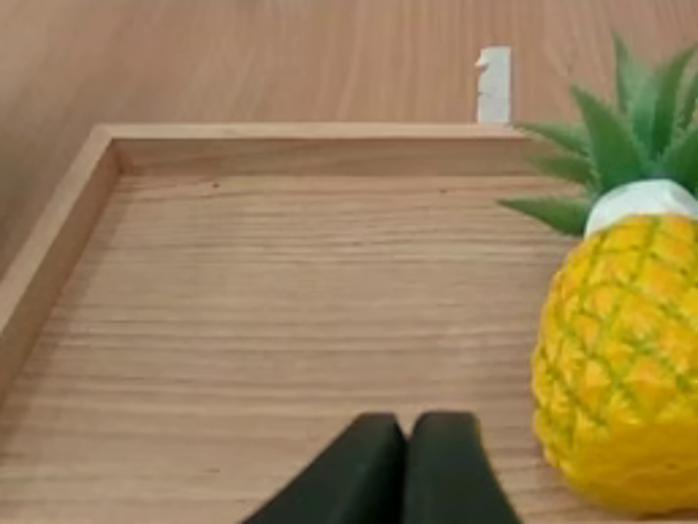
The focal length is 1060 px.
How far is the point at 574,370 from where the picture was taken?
216 mm

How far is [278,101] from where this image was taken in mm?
408

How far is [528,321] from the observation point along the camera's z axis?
0.292 m

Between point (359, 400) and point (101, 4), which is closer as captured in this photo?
point (359, 400)

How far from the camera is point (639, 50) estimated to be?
1.350 ft

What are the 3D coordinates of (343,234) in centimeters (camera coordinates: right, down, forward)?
(-0.1, -0.9, 32.9)

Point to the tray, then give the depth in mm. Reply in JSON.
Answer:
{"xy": [308, 327], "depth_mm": 301}

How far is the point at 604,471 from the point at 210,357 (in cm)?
12.1

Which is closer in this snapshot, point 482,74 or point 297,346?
point 297,346

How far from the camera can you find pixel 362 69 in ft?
1.383

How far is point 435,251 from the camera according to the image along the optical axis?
0.318 metres

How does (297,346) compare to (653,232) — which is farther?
(297,346)

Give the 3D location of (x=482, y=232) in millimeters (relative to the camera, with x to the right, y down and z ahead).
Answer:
(41, -9, 322)

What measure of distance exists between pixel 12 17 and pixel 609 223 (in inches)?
12.92

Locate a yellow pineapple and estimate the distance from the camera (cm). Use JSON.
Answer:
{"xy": [664, 348], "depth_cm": 20.5}

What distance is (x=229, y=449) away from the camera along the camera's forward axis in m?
0.272

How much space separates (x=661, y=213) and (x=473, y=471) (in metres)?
0.153

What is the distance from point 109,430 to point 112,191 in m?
0.102

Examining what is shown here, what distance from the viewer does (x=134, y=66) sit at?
44.0 cm
